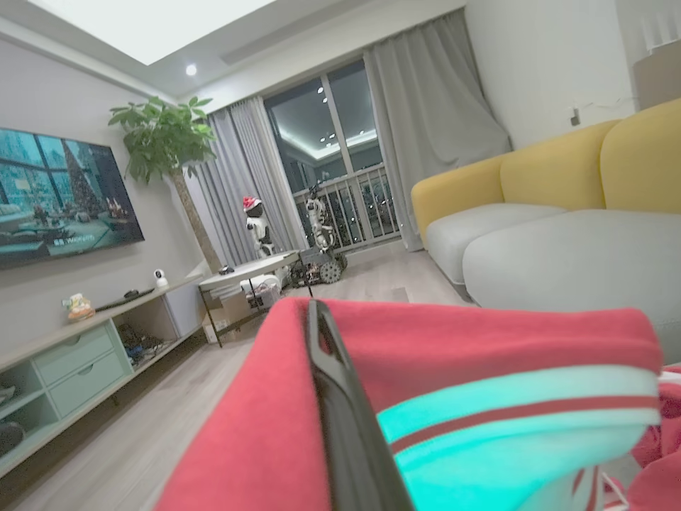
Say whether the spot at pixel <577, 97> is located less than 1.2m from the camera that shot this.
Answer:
no
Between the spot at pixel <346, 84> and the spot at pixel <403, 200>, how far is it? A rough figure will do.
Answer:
1.5m
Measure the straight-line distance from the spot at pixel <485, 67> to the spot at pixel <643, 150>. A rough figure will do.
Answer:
2.5m
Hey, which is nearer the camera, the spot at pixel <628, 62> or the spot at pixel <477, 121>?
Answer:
the spot at pixel <628, 62>
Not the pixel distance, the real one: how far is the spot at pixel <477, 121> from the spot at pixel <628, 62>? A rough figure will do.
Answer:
1.8m
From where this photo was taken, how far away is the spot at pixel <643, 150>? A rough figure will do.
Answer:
1.3m
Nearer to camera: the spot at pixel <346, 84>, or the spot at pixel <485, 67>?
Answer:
the spot at pixel <485, 67>
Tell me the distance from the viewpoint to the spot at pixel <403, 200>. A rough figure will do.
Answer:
3.7m
